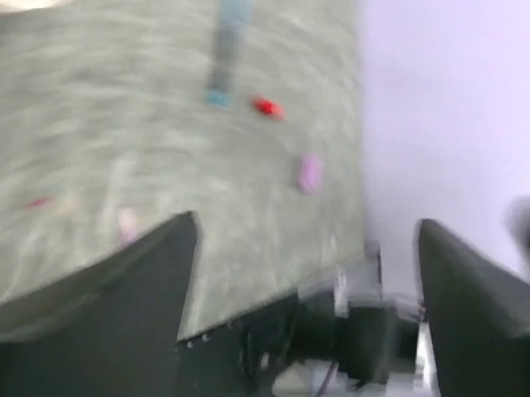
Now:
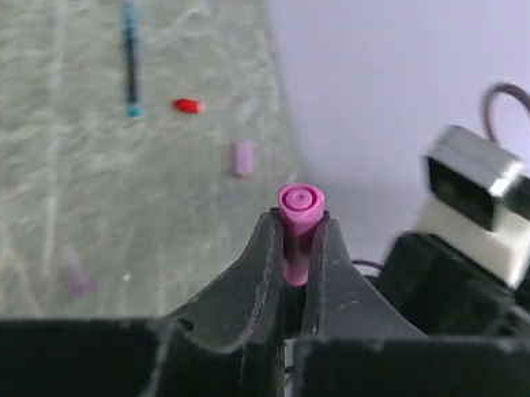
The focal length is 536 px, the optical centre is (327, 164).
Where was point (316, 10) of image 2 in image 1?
[407, 46]
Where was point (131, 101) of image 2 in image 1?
[215, 89]
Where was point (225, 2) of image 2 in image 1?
[321, 20]
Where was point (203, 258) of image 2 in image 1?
[251, 261]
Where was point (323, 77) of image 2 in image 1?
[402, 112]
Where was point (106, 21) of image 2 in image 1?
[207, 8]
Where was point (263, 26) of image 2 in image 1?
[352, 52]
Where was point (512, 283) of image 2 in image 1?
out of view
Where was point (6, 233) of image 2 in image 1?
[73, 182]
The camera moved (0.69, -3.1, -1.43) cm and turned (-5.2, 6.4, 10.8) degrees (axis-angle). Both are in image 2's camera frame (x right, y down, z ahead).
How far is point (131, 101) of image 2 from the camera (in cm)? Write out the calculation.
Same point in image 1: (215, 89)
Lens distortion: small
Corrected for the turn = (215, 89) rotated by (5.2, -6.4, -10.8) degrees = (131, 65)
Parallax in y = 65 - 101 = -36 px
Pixels from centre = 65 - 164 = -99 px
Depth = (focal length * move down - pixels from centre * move ahead) / parallax = (536 * (-3.1) - (-99) * (-1.43)) / (-36) = (-1661.6 - 141.57) / (-36) = -1803.17 / (-36) = 50.1 cm
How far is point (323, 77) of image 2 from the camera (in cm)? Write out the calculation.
Same point in image 1: (402, 112)
Lens distortion: small
Corrected for the turn = (402, 112) rotated by (5.2, -6.4, -10.8) degrees = (327, 56)
Parallax in y = 56 - 77 = -21 px
Pixels from centre = 56 - 164 = -108 px
Depth = (focal length * move down - pixels from centre * move ahead) / parallax = (536 * (-3.1) - (-108) * (-1.43)) / (-21) = (-1661.6 - 154.44) / (-21) = -1816.04 / (-21) = 86.5 cm
